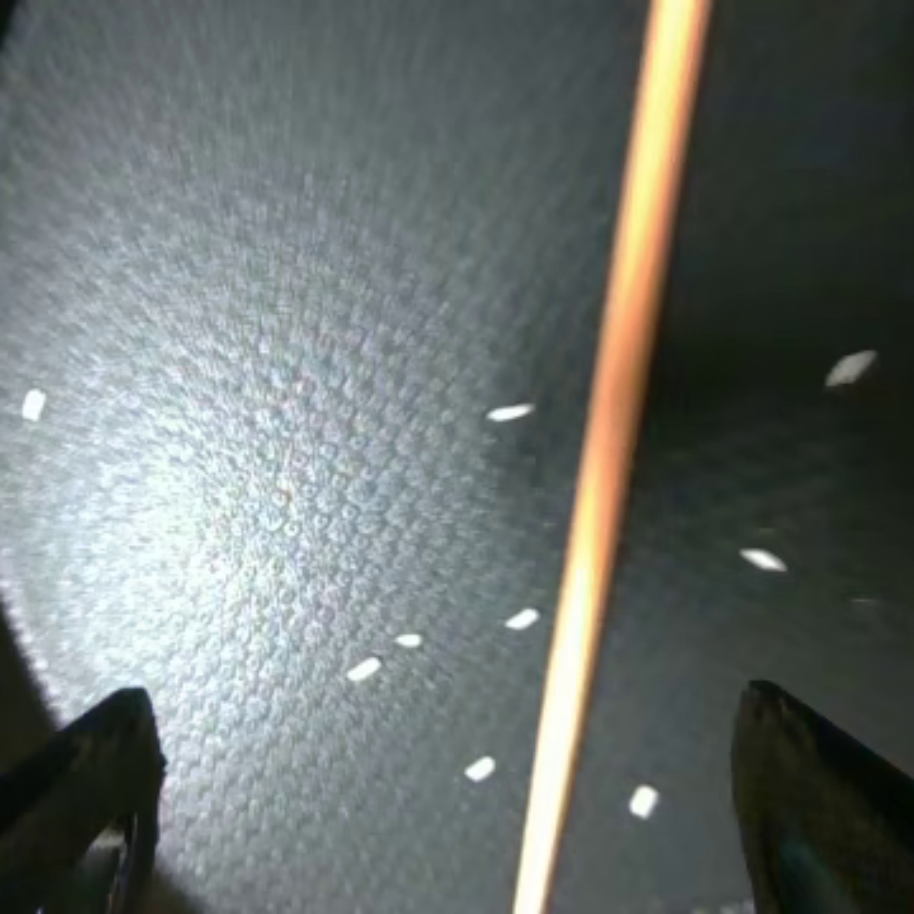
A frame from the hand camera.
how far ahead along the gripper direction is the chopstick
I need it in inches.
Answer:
3.3in.
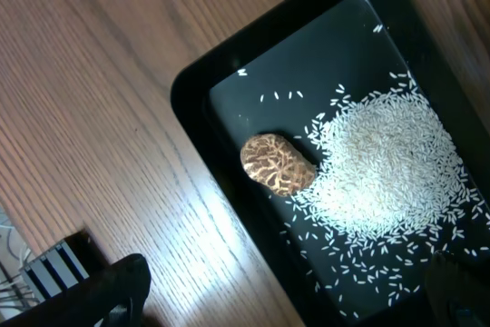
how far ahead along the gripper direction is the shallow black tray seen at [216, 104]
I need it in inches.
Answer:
7.3in.
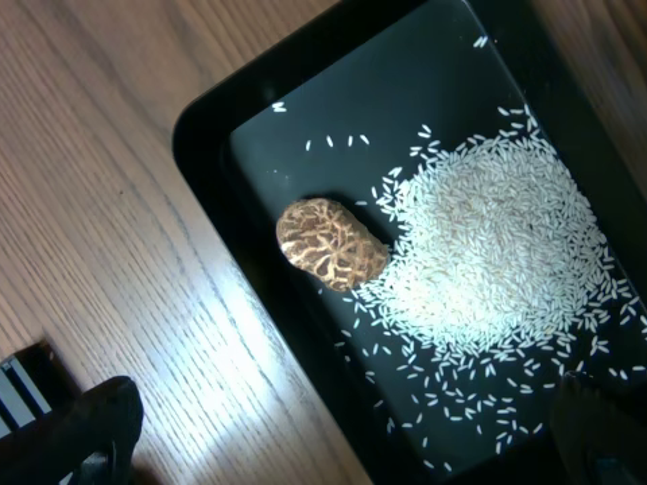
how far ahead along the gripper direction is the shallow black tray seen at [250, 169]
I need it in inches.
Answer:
7.2in.
